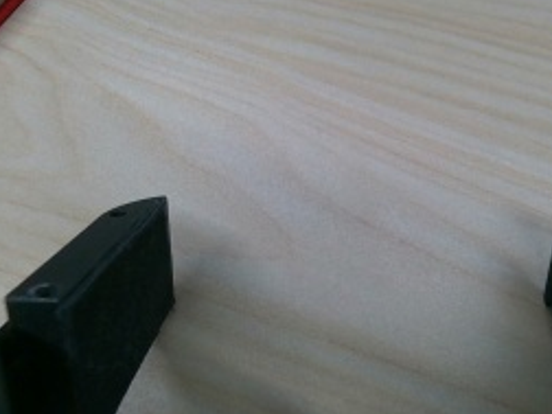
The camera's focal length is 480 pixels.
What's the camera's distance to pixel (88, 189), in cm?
11.8 cm

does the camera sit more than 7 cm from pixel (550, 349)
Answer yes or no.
yes

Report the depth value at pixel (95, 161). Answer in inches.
4.8 in

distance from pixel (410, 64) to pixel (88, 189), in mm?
91 mm

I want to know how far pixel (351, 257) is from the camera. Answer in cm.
10.5 cm

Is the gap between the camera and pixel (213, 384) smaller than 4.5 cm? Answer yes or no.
no

